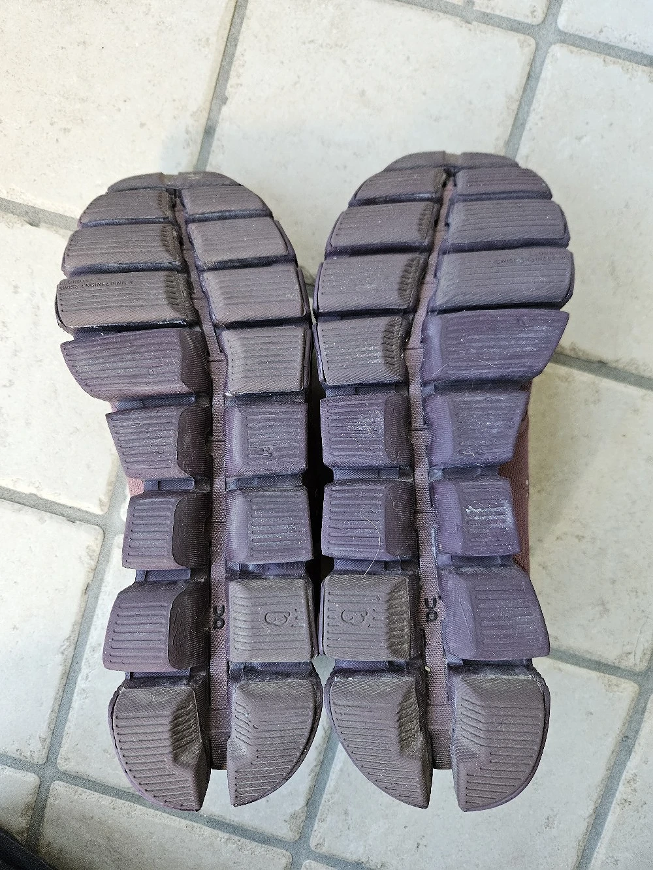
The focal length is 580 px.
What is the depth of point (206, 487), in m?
0.236
